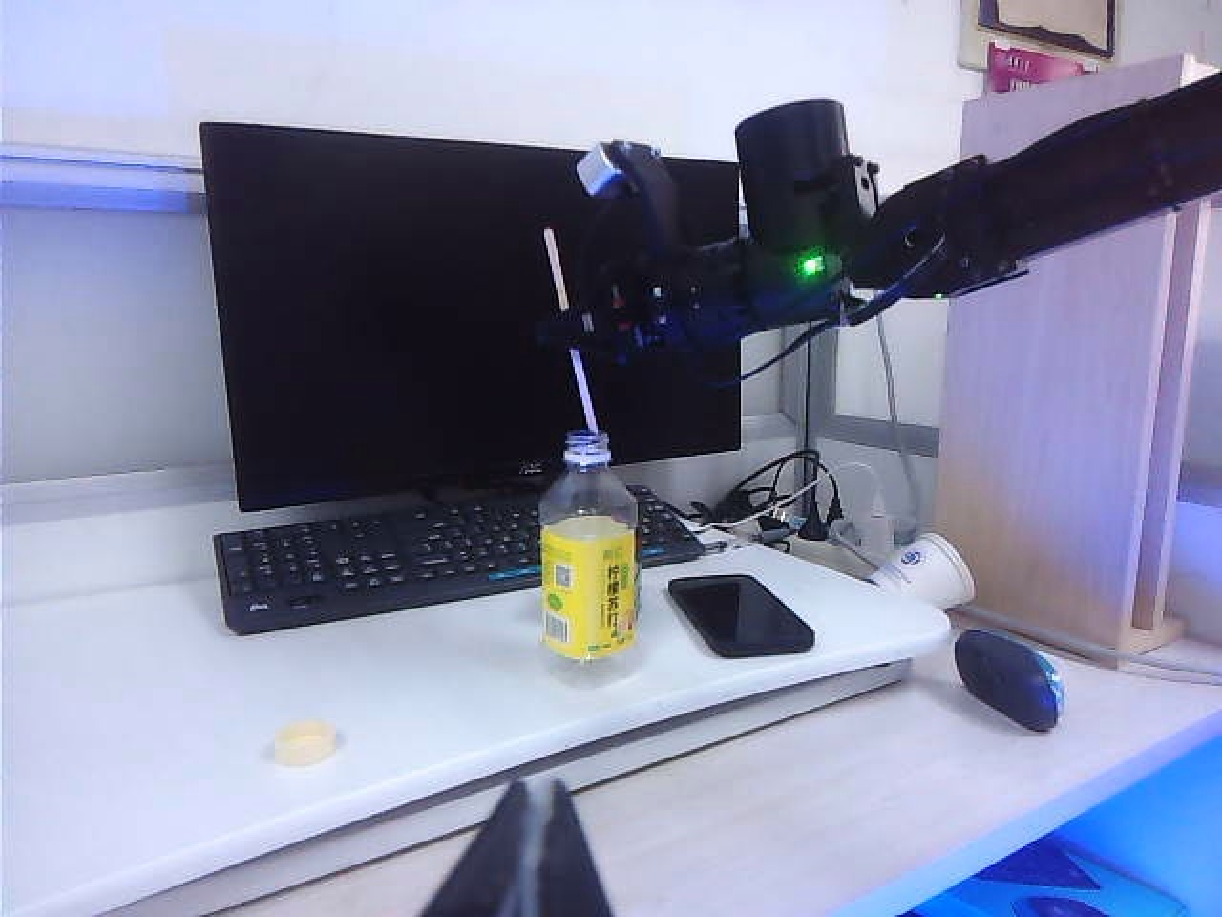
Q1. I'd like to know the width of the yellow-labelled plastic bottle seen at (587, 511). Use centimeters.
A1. Roughly 6.6 centimeters

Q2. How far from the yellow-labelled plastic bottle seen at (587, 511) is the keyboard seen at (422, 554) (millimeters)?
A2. Roughly 274 millimeters

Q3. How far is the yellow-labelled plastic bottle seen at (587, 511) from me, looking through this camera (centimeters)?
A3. Roughly 58.2 centimeters

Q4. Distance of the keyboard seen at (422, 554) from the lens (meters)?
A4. Roughly 0.798 meters

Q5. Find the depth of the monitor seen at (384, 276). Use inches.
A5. Roughly 31.3 inches

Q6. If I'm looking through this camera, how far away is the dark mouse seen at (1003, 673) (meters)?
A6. Roughly 0.668 meters

